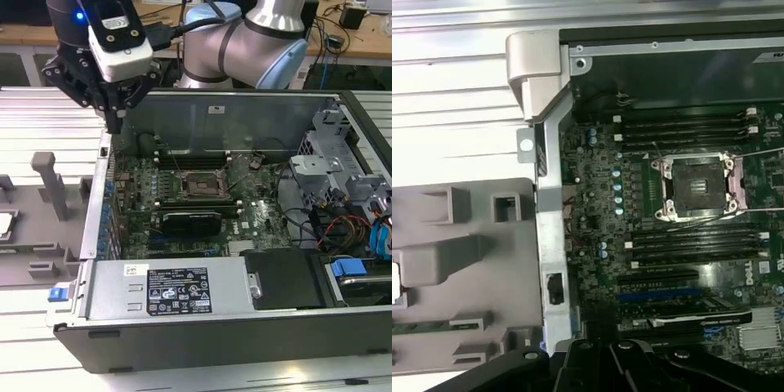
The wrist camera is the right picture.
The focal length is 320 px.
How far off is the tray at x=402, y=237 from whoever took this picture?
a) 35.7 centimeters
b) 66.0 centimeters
a)
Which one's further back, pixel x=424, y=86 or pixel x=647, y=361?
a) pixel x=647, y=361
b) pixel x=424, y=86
b)
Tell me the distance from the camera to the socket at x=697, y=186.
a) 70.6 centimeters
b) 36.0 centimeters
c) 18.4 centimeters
b)
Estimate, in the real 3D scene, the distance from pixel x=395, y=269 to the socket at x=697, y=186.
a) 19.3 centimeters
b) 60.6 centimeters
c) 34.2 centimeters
c)
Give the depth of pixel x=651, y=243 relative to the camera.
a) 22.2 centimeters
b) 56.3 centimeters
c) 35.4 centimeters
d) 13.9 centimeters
c)
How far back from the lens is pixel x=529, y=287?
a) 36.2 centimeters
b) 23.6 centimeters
a)
